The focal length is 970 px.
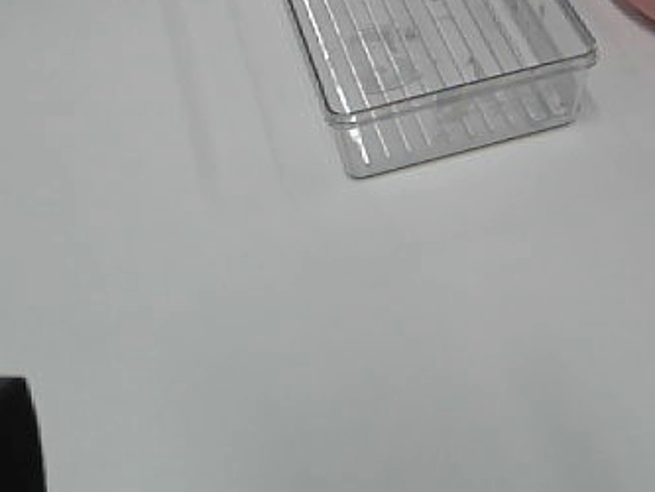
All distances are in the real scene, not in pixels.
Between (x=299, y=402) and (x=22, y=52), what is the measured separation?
11.00 inches

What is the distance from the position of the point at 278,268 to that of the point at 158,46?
0.574ft

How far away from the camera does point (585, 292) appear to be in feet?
1.381

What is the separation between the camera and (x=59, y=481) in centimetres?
39.5

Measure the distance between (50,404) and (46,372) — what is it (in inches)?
0.62

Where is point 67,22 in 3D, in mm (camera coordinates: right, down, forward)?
(-149, -129, 567)

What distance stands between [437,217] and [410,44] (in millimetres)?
124

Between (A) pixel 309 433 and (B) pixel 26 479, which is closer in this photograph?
(B) pixel 26 479

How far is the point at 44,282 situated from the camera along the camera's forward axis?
454mm

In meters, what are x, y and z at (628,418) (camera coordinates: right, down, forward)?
(0.119, 0.068, 0.383)

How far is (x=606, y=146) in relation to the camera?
0.471 metres

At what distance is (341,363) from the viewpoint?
1.354 ft

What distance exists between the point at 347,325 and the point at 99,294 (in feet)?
0.373

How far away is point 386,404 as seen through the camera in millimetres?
398

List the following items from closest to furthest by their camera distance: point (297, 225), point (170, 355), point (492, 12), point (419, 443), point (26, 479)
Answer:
point (26, 479)
point (419, 443)
point (170, 355)
point (297, 225)
point (492, 12)

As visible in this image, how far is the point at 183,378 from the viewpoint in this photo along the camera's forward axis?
0.416 metres

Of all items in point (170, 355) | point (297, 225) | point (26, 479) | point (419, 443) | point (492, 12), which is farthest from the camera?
point (492, 12)

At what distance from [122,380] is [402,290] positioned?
0.407 feet

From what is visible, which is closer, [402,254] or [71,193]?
[402,254]

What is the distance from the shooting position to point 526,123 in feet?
1.559

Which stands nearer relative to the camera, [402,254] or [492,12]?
[402,254]

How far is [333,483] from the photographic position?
0.381m

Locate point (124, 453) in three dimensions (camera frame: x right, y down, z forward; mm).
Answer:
(-79, 81, 398)
